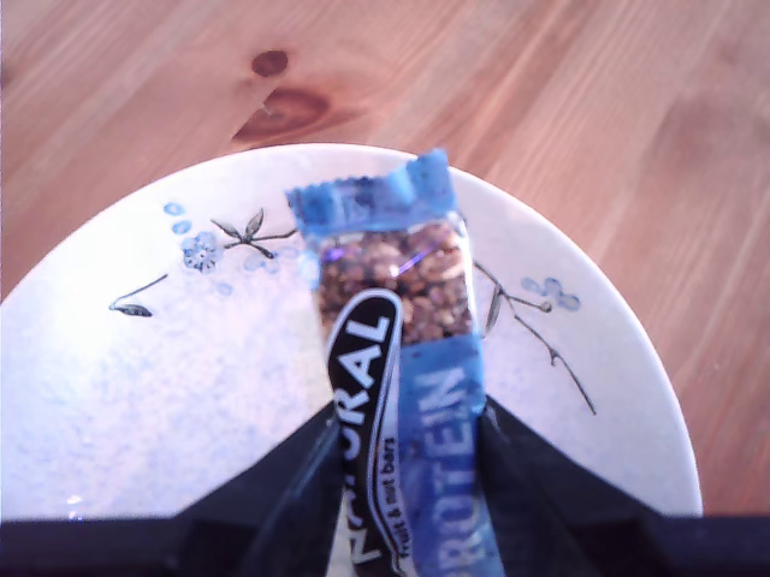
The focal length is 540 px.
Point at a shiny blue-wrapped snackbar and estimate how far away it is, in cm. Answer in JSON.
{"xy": [386, 237], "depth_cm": 11.5}
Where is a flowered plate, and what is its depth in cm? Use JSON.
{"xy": [161, 341], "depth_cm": 17.3}
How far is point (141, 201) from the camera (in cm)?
16.2
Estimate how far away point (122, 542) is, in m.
0.055
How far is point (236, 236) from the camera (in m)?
0.178
